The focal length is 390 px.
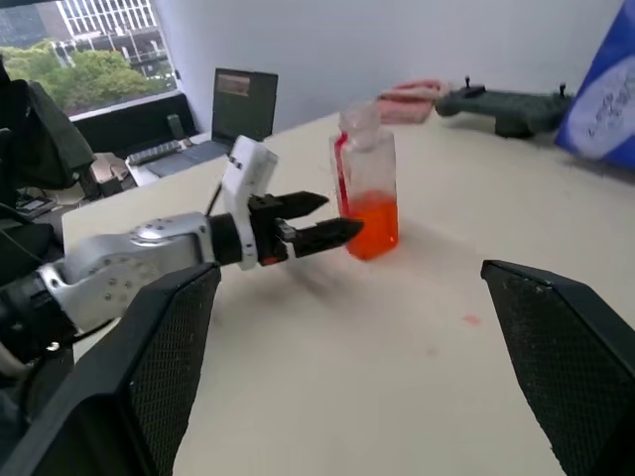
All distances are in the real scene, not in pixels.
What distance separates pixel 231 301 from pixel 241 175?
14.7cm

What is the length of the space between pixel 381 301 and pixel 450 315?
63mm

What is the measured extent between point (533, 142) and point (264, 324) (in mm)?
501

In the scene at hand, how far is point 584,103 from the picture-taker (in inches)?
18.62

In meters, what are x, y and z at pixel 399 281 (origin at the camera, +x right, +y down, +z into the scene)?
(0.085, 0.040, 0.387)

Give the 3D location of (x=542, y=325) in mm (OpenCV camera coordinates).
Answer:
(46, 17, 77)

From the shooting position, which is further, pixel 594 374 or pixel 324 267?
pixel 324 267

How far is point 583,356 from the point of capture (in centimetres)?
6.6

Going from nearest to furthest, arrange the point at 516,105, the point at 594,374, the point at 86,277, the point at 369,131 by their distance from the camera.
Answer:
1. the point at 594,374
2. the point at 86,277
3. the point at 369,131
4. the point at 516,105

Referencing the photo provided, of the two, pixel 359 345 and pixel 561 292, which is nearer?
pixel 561 292

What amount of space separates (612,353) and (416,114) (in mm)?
734

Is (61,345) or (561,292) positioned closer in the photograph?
(561,292)

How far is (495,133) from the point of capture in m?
0.645

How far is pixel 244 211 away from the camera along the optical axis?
1.075ft

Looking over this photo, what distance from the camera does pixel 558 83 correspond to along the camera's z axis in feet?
1.961

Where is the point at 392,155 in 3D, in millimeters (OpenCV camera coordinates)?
(75, -81, 369)

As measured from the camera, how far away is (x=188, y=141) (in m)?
1.136

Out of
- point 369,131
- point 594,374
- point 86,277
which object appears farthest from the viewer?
point 369,131

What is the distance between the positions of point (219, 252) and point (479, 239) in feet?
0.892

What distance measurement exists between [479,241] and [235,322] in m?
0.267

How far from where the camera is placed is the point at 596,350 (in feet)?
0.206

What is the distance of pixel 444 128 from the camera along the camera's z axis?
0.697 metres

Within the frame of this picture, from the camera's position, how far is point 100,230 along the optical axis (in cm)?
56.6
